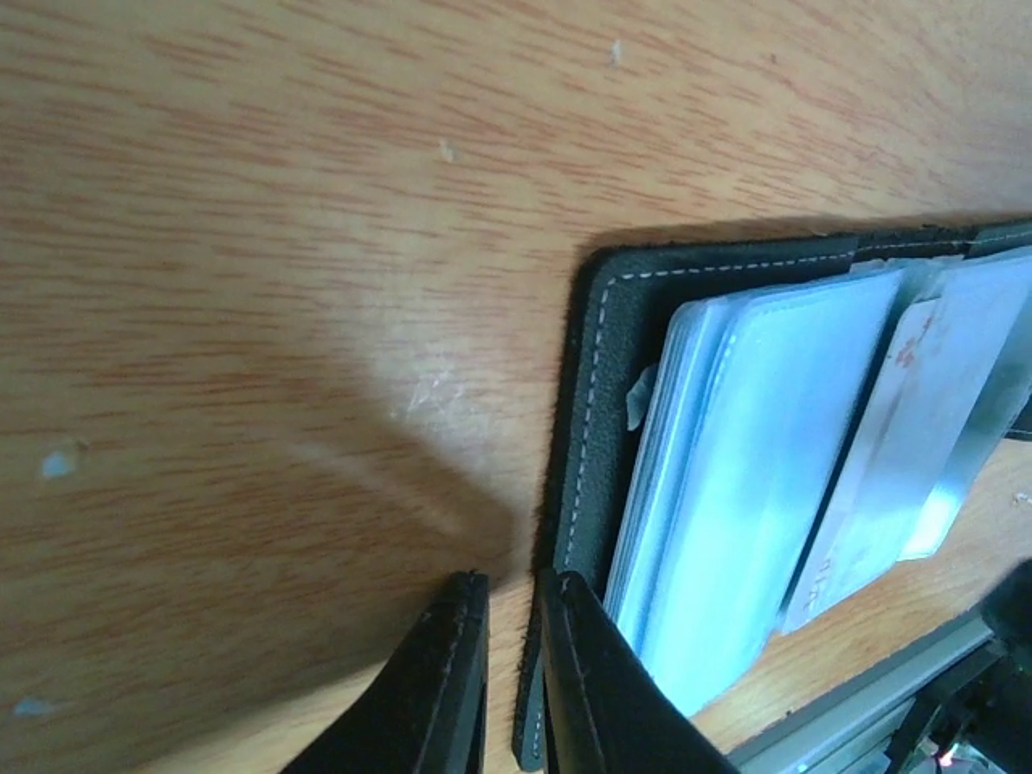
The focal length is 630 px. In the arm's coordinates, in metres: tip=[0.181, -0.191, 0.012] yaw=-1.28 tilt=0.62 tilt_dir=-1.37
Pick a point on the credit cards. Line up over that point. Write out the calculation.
Credit cards: pixel (758, 470)
Spot straight below the gripper: (496, 584)
Error right in the image ≈ 0.046 m
Error up in the image ≈ 0.010 m
Image right, in the arm's axes = (cos(yaw), sin(yaw)) = (cos(-1.28), sin(-1.28)) = (0.287, -0.958)
Image up, in the arm's axes = (-sin(yaw), cos(yaw)) = (0.958, 0.287)
Move = error right * image right + error up * image up = 0.046 * (0.287, -0.958) + 0.010 * (0.958, 0.287) = (0.023, -0.041) m
New position = tip + move = (0.181, -0.191) + (0.023, -0.041) = (0.204, -0.232) m
Distance to move = sqrt(0.023^2 + (-0.041)^2) = 0.047 m
Already lined up (within 0.02 m)? 0.047 >= 0.02, so no
